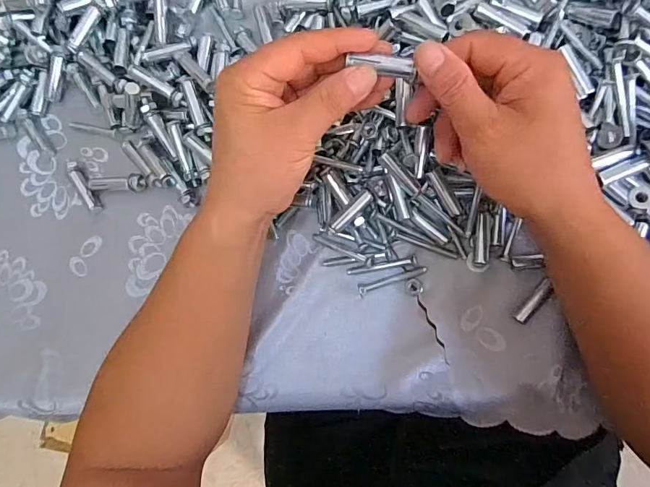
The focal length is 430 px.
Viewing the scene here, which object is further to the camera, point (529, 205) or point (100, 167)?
point (100, 167)

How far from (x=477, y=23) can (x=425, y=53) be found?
0.323 feet

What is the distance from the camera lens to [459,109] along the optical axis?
0.239 meters

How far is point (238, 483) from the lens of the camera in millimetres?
1106

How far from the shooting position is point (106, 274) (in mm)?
386

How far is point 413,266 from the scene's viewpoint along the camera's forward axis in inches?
13.41

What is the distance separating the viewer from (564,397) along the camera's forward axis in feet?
1.045

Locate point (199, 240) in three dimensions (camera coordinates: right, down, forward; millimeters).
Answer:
(-80, -2, 276)

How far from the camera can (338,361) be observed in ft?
1.138

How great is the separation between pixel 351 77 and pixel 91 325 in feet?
1.012

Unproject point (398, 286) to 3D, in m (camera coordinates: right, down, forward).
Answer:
(0.059, 0.034, 0.341)

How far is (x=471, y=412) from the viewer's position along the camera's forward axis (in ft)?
1.110

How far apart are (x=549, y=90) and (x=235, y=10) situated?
0.940ft

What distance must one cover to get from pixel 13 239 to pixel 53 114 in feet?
0.403

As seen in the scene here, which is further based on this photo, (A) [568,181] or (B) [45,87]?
(B) [45,87]

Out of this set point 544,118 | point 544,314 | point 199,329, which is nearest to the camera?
point 544,118

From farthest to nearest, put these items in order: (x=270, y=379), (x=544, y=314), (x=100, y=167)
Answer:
(x=100, y=167)
(x=270, y=379)
(x=544, y=314)

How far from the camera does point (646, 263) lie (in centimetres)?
24.0

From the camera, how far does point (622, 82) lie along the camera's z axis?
0.300 metres

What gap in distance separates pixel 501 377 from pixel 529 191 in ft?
0.529

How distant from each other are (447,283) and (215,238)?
18.1cm

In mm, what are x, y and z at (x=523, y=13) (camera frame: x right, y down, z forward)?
(143, -165, 307)

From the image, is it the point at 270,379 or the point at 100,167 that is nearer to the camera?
the point at 270,379
